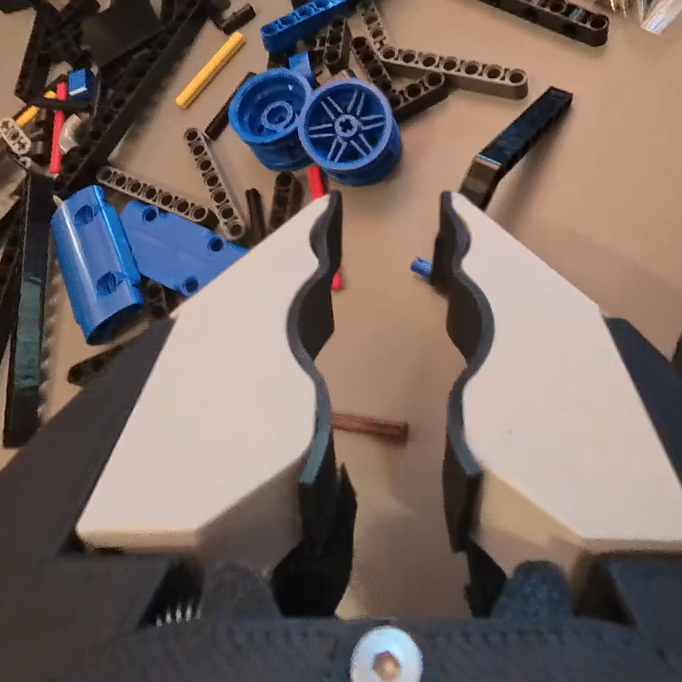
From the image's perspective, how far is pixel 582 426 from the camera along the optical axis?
0.07 meters

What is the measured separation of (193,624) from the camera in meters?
0.06

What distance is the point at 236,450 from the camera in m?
0.08

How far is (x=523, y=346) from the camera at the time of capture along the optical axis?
0.286 feet

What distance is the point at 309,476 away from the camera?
74 millimetres

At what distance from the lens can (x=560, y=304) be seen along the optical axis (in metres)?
0.09

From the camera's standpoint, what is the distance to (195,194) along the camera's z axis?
0.22 metres
